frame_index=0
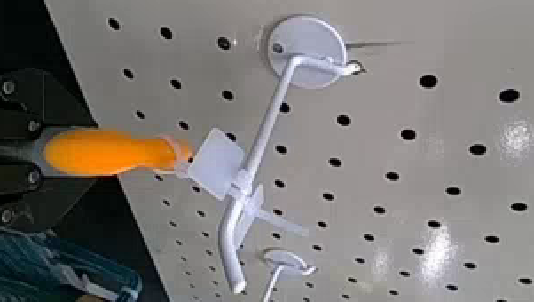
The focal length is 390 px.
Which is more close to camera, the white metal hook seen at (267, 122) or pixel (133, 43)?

the white metal hook seen at (267, 122)

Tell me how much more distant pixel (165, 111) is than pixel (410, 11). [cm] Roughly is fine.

around 8 cm

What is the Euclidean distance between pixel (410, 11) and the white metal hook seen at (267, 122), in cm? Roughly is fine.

around 6 cm

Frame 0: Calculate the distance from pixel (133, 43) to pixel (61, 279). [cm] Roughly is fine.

around 42 cm

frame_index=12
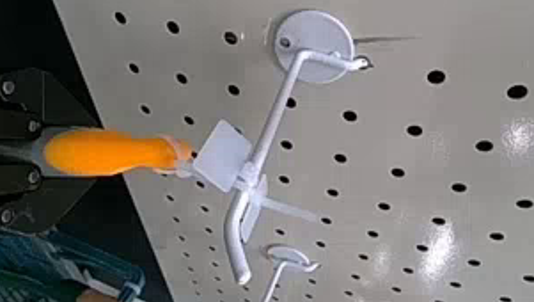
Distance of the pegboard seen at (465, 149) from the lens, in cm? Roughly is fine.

around 17 cm

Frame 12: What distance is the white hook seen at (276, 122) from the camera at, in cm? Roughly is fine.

around 13 cm

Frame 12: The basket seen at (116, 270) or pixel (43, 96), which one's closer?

pixel (43, 96)

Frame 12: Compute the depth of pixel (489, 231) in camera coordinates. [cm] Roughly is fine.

around 20 cm

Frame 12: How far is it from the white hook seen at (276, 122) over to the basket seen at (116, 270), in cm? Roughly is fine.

around 33 cm

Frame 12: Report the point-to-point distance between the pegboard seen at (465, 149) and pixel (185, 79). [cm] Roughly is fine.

around 14 cm

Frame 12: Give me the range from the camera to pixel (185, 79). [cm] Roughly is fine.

around 20 cm

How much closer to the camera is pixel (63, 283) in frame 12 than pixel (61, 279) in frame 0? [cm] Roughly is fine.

22 cm

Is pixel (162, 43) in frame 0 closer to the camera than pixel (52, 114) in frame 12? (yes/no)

no

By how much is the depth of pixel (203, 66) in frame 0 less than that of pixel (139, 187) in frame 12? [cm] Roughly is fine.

11 cm

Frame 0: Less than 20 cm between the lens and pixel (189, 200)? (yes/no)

no

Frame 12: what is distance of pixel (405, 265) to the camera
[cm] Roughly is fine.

around 25 cm

